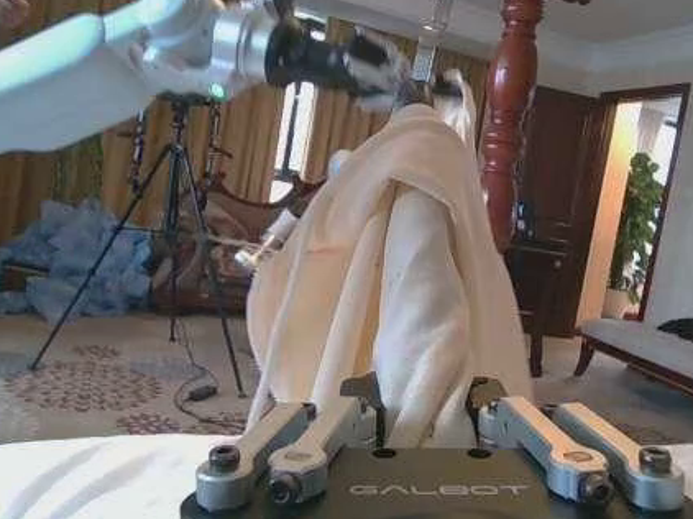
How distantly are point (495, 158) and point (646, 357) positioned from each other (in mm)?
2987

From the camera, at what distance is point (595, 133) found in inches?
208.37

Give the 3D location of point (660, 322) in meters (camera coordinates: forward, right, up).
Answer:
(4.416, 2.228, -0.450)

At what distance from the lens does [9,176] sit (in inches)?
170.42

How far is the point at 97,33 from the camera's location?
62.1 cm

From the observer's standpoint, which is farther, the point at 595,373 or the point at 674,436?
the point at 595,373

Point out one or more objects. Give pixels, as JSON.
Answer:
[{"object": "fabric", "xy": [393, 275]}]

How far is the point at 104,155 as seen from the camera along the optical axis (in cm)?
448.0

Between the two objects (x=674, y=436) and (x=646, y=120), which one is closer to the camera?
(x=674, y=436)

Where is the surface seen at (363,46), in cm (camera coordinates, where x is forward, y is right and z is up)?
(58.1, 1.6, 19.4)

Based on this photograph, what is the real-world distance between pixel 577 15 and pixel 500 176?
13.898 ft

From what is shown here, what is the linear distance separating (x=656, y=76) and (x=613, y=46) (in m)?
0.653

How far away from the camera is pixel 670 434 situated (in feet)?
10.341

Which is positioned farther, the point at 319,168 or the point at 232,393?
the point at 319,168

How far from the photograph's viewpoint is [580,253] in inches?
212.73

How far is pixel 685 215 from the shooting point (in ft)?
14.200

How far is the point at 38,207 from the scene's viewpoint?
14.485ft

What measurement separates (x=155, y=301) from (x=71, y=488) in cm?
338.4
